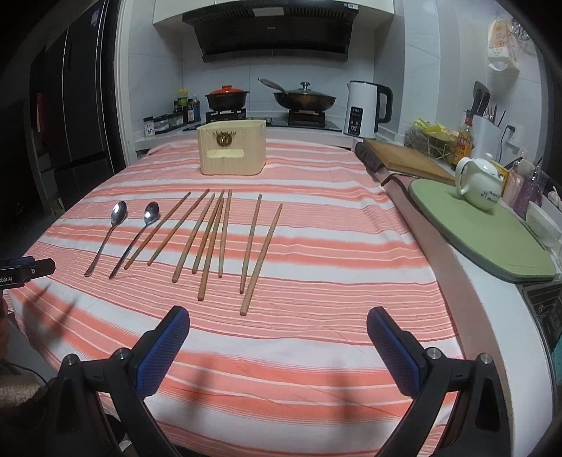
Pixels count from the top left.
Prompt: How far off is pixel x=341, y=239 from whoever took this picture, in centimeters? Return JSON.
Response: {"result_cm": 30.8}

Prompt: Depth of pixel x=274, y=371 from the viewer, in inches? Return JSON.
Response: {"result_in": 6.3}

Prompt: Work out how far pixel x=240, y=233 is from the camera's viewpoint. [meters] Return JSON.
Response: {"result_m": 0.319}

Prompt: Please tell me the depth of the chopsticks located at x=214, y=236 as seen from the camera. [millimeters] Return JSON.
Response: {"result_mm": 306}

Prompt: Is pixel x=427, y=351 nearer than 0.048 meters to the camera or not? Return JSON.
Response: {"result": false}

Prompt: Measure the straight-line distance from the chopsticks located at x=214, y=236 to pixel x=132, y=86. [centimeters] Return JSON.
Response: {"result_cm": 104.9}

